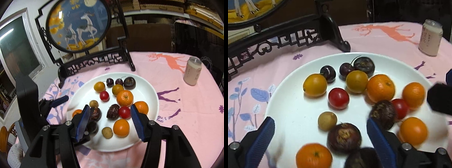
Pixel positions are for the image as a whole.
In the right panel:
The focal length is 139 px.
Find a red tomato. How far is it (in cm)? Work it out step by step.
Location: (338, 97)
Edge pixels: (338, 87), (338, 110)
Apparent size = 110 - 87 = 23 px
Physical size ≈ 3.2 cm
Distance = focal length · physical size / apparent size = 139 · 3.2 / 23 = 19.3 cm
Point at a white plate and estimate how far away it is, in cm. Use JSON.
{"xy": [288, 104], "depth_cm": 20.4}
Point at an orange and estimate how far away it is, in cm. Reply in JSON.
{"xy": [313, 159], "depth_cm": 11.6}
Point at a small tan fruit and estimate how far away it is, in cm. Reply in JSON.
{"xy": [327, 121], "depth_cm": 16.3}
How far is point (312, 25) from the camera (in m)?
0.339
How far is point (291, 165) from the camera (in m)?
0.126
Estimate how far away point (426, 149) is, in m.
0.117
